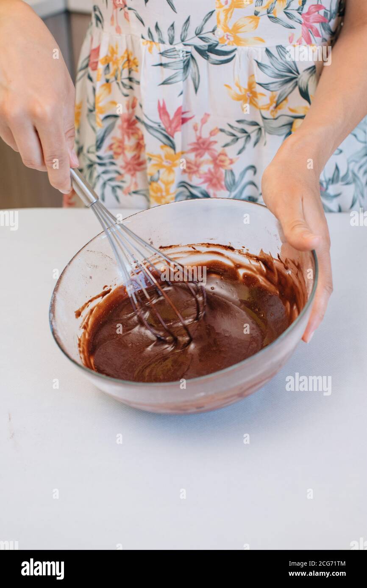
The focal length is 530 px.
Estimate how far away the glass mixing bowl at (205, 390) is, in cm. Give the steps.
Endpoints: (49, 308), (312, 308)
Actual size ≈ 33.1 cm
Size in the image = 312 − 49 = 263 px
Distance from the camera = focal length × actual size / size in the image = 530 × 33.1 / 263 = 66.7 cm
